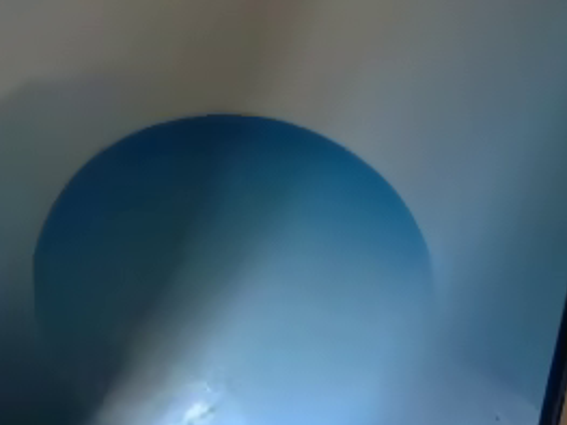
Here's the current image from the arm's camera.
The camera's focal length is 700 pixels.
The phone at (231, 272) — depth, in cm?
Estimated at 7.5 cm.
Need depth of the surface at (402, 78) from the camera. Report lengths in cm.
Looks like 6.7 cm.
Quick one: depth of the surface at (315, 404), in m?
Maybe 0.081 m.
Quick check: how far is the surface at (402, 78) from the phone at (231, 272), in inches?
Straight line: 1.0 in.
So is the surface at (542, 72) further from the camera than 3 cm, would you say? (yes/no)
Yes
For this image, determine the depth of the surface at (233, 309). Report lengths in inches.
3.0 in.
